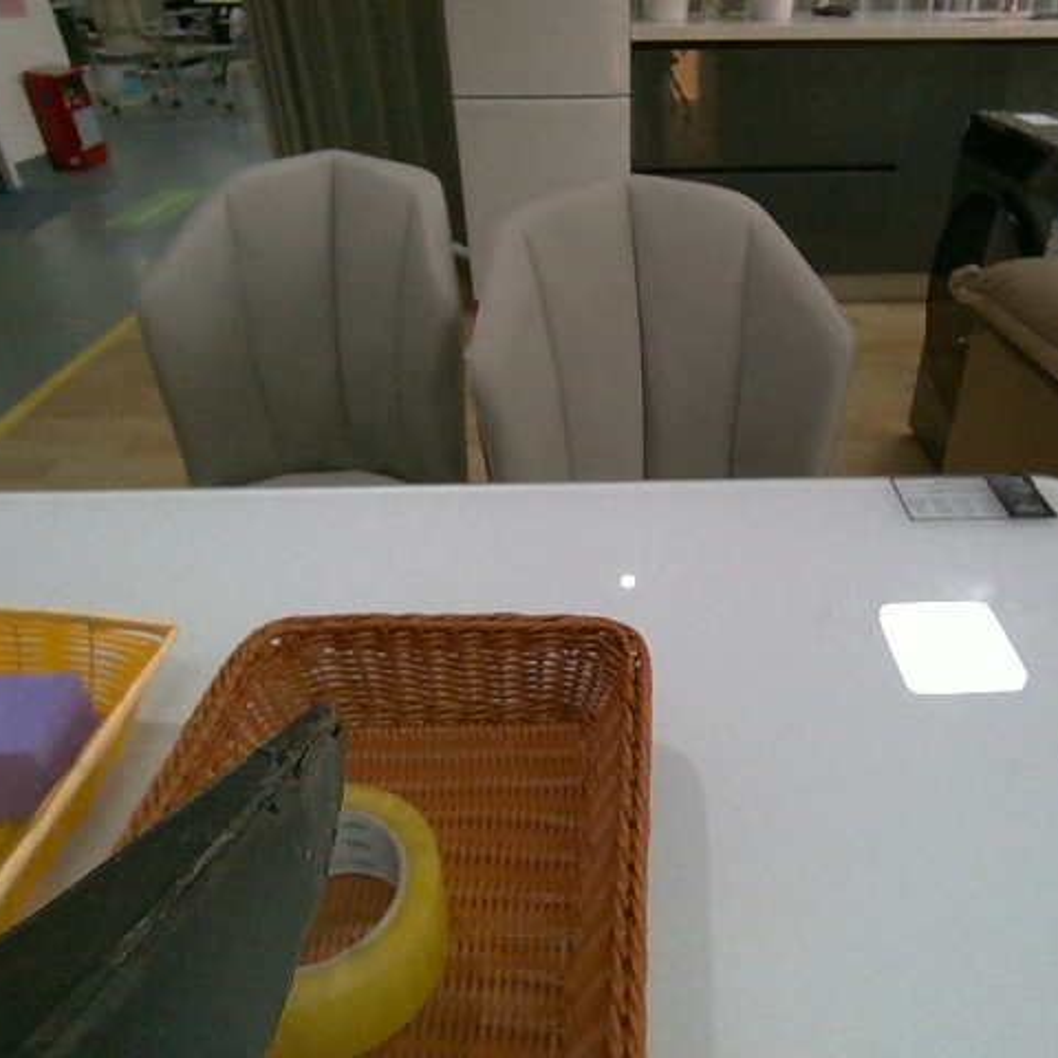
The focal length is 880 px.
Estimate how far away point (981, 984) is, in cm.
43.0
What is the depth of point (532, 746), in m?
0.54
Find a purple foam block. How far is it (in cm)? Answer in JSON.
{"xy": [9, 732], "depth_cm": 47.8}
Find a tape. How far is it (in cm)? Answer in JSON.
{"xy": [353, 997], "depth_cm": 35.4}
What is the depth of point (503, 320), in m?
0.95
